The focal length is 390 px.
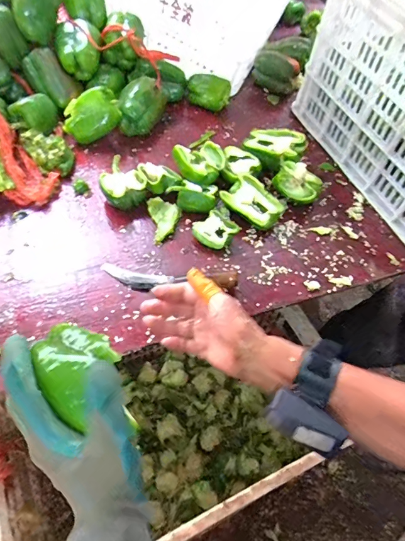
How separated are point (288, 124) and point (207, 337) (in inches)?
24.37

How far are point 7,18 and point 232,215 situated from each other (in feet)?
1.75

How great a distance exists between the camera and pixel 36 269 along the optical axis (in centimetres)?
58.1

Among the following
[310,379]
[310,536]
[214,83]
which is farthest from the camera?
[214,83]

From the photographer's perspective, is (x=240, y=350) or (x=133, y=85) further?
(x=133, y=85)

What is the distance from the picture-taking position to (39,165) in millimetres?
696

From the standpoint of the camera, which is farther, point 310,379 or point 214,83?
point 214,83

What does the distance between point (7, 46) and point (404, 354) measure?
86.6 cm

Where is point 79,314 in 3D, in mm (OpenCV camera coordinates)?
(-174, 62, 547)

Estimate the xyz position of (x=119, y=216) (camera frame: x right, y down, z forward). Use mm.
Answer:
(-140, -90, 651)

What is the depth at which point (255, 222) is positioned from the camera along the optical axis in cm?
64.7

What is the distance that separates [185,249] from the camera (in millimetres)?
629

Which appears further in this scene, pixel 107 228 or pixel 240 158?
pixel 240 158

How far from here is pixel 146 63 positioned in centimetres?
80.4

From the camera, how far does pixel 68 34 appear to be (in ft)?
2.39

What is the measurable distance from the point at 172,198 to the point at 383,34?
42.7cm

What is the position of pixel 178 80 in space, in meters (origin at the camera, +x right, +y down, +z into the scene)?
(-0.052, -0.410, 0.838)

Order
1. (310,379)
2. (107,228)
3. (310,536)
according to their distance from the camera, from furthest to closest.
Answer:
(310,536) → (107,228) → (310,379)

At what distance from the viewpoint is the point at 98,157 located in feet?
2.43

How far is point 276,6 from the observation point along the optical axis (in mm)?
1015

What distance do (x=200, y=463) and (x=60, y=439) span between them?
1.631 ft

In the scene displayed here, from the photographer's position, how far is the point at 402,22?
0.58 m

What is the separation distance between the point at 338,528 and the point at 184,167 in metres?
0.71
